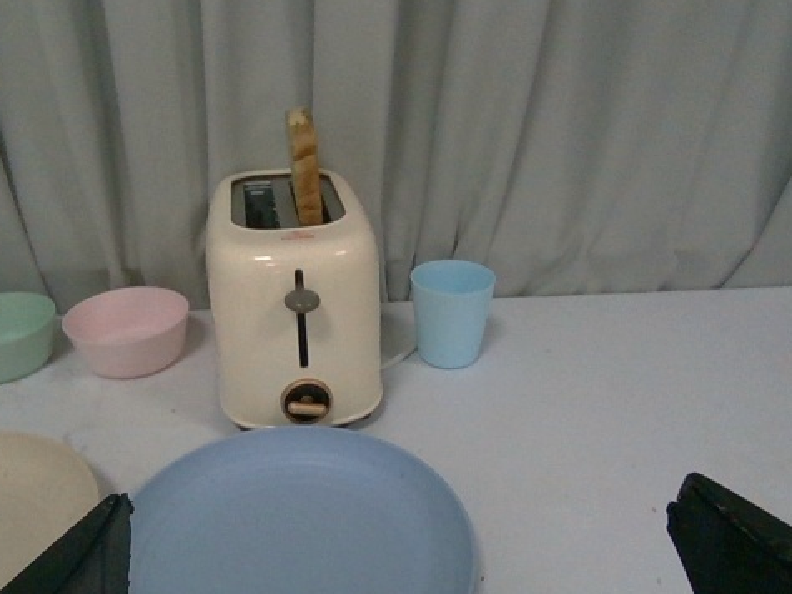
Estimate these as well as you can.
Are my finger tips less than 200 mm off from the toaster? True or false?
False.
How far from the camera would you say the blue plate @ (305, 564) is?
About 414 mm.
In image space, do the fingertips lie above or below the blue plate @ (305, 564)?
Above.
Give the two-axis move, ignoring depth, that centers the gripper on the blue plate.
19 mm left / 255 mm down.
